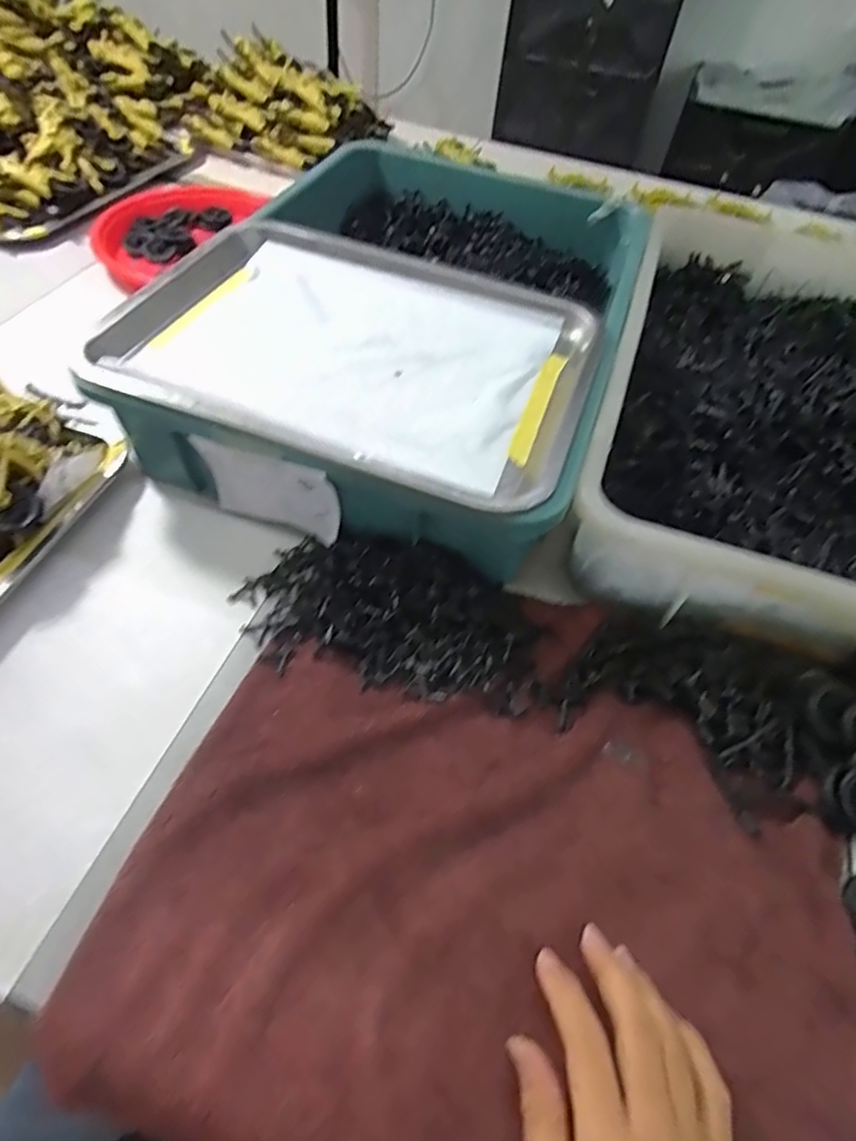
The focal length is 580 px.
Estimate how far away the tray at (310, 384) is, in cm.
45.5
